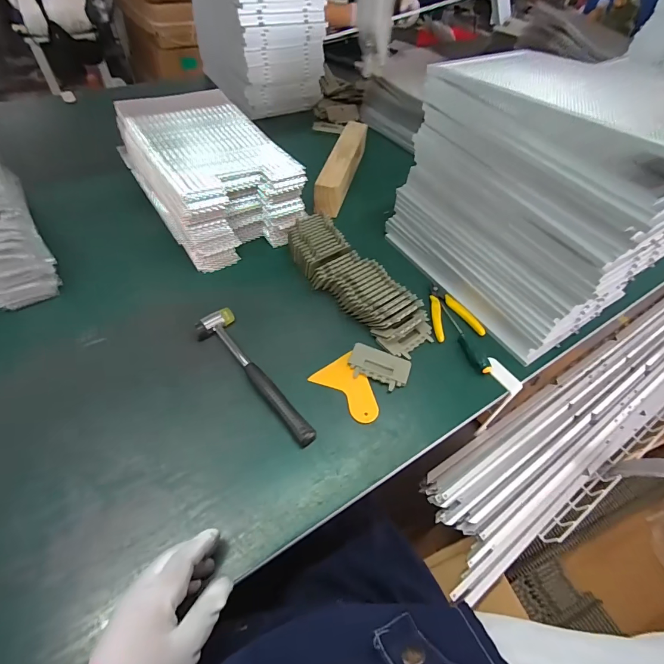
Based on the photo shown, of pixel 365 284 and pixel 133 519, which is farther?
pixel 365 284

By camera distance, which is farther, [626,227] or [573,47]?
[573,47]

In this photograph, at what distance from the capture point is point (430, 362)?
546 millimetres

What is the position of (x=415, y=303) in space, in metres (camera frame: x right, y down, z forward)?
(0.129, -0.043, 0.569)

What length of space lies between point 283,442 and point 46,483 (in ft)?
0.838

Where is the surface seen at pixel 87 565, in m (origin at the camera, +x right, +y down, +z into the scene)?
(-0.239, 0.229, 0.363)

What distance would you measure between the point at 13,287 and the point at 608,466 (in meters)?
1.012

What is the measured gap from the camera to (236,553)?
386 mm

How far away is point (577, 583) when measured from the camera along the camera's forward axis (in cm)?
72.9

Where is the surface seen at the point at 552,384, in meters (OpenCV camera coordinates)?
(0.426, 0.102, 0.714)

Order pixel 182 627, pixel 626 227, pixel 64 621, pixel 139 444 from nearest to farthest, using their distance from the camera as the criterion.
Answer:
pixel 182 627, pixel 64 621, pixel 626 227, pixel 139 444

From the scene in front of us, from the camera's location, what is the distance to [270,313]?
0.596m

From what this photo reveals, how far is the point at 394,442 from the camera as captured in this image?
475 millimetres

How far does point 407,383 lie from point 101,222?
0.658 m

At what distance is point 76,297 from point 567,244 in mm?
702

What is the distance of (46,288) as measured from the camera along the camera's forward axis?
554mm

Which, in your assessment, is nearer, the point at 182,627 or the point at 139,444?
the point at 182,627

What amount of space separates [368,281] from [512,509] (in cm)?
43.1

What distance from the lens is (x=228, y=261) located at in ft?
2.091

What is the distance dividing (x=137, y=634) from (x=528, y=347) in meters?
0.551

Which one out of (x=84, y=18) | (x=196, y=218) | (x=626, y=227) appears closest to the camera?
(x=626, y=227)

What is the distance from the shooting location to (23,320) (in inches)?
21.29

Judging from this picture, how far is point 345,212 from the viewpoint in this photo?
2.500 ft
